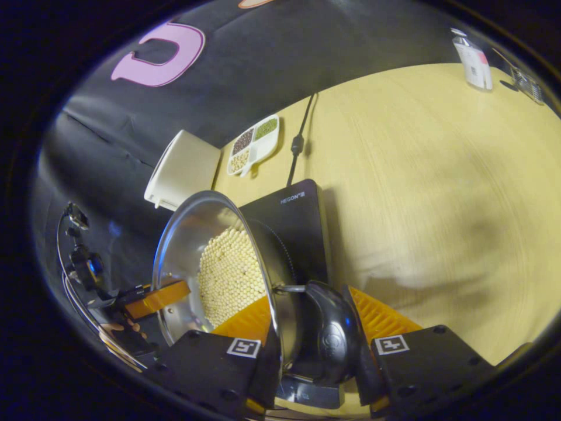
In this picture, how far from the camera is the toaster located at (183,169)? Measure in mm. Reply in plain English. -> Seen from the camera, the toaster located at (183,169) lies at a depth of 407 millimeters.
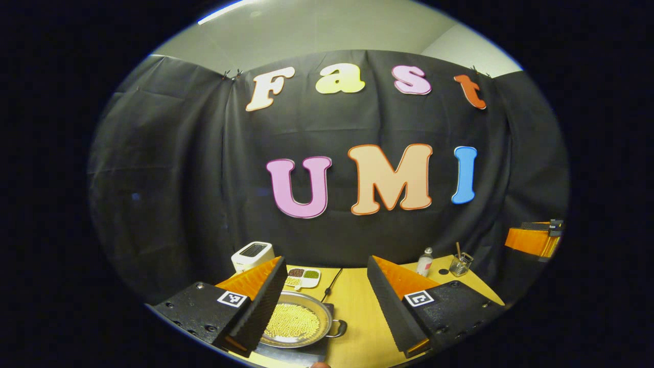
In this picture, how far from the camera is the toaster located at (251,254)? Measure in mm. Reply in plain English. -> Seen from the camera, the toaster located at (251,254) lies at a depth of 547 millimeters.
